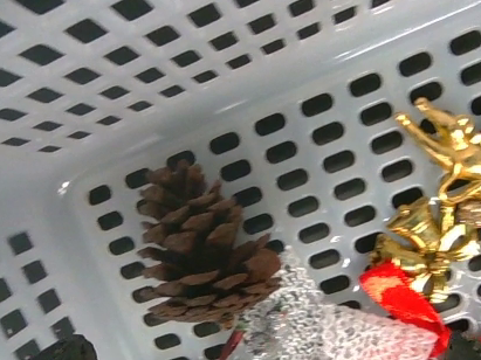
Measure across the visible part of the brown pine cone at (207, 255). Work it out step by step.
Real span ≈ 3.6 cm
Edges: (204, 320), (211, 187)
Span in the image = √((211 − 204)² + (320 − 187)²) = 133 px
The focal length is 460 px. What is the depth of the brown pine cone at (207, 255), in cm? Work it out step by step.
Distance = focal length × real span / span in the image = 460 × 3.6 / 133 = 12.5 cm
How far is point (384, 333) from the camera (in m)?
0.141
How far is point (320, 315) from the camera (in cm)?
15.0
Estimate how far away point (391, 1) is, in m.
0.122
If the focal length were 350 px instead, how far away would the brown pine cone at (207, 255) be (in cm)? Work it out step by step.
Distance = focal length × real span / span in the image = 350 × 3.6 / 133 = 9.5 cm
